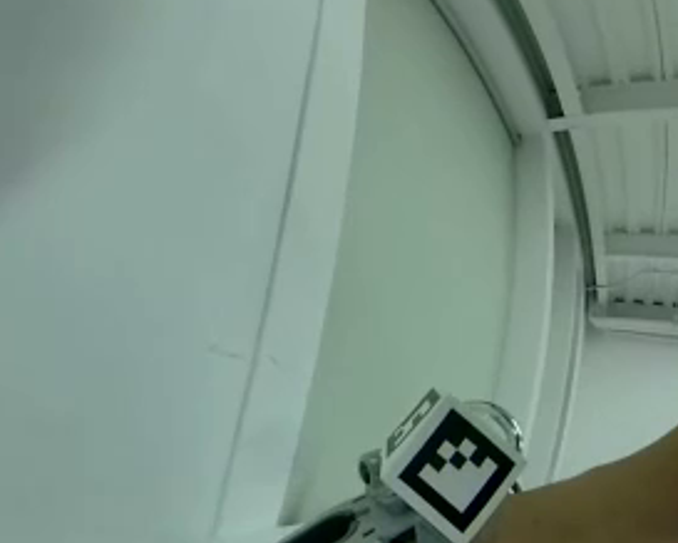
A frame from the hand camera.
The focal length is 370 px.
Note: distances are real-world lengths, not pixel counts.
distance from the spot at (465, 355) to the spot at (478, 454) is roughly 47.1 in
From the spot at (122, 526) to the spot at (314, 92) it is 20.4 in.
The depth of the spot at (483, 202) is 61.9 in.
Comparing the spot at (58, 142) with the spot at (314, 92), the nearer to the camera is the spot at (58, 142).
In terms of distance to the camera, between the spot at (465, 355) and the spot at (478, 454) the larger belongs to the spot at (465, 355).
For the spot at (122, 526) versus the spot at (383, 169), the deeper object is the spot at (383, 169).
